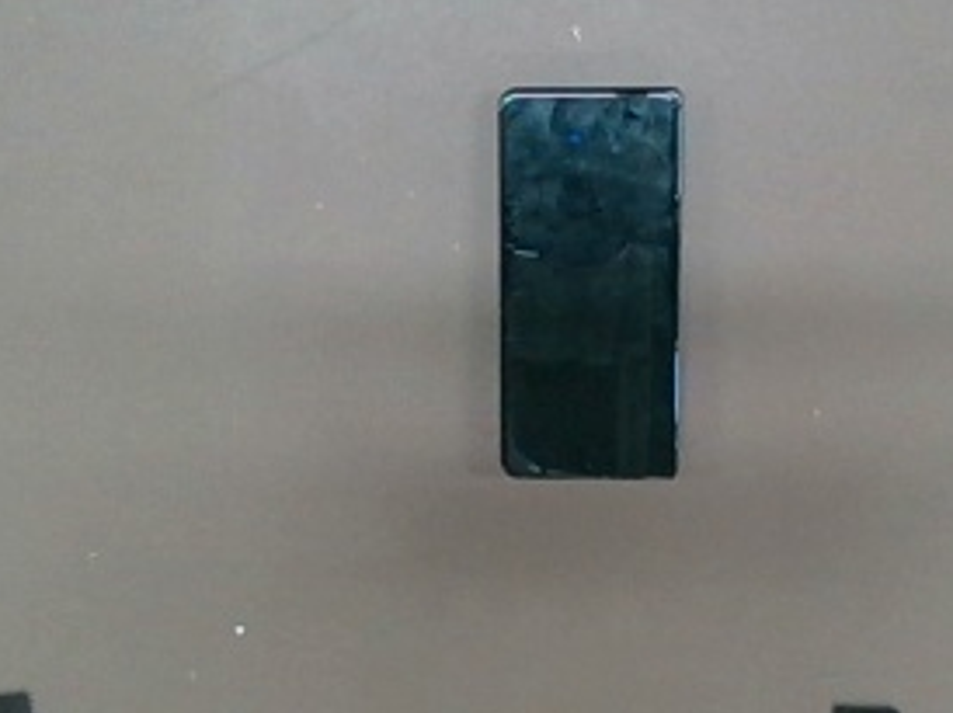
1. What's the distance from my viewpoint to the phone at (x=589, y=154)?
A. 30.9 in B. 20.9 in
B. 20.9 in
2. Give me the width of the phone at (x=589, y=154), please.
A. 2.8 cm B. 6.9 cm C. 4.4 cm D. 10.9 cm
B. 6.9 cm
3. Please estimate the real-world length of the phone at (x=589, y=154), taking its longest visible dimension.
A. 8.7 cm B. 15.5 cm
B. 15.5 cm
